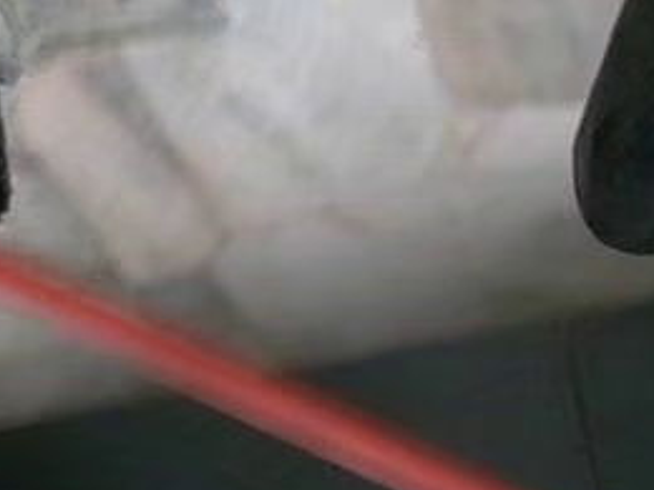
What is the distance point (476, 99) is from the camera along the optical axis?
2.947 ft

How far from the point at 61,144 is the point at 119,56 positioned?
11.0 cm

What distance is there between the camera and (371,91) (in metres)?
0.89

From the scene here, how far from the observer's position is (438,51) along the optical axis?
868 millimetres

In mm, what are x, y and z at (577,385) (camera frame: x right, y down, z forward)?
(200, 114, 811)

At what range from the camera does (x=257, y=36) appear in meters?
0.86

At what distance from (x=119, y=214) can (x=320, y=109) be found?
0.23 metres

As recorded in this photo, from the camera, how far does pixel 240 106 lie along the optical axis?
90.0 cm

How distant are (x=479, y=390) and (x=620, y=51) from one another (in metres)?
0.76

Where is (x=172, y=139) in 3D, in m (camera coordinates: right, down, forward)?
(-0.143, -0.096, 0.920)

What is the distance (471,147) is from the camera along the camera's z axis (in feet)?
3.04

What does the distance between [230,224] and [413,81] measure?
0.23 metres

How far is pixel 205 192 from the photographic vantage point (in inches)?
37.63

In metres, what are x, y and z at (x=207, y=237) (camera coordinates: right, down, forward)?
(-0.119, -0.007, 0.988)

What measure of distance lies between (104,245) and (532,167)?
421 millimetres

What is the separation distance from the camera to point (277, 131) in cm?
91.6

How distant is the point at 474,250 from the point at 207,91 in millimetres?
305

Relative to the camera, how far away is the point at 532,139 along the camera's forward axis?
924 millimetres
